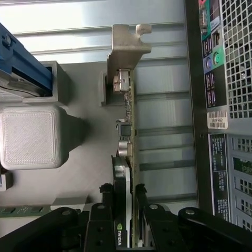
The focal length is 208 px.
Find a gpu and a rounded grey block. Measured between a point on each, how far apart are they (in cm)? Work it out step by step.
Gpu: pixel (127, 131), depth ≈ 15.3 cm
Rounded grey block: pixel (31, 137), depth ≈ 9.0 cm
Offset in the image plane ≈ 4.7 cm
Depth offset = 15.3 - 9.0 = 6.3 cm
Distance = √(offset in the image plane² + depth offset²) = √(4.7² + 6.3²) = 7.9 cm
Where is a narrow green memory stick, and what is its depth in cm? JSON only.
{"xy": [4, 211], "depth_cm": 21.4}
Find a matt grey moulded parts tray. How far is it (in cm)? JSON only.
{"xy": [89, 158], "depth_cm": 23.4}
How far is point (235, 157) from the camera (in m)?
0.212
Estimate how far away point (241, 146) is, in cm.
20.1
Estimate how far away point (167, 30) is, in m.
0.236
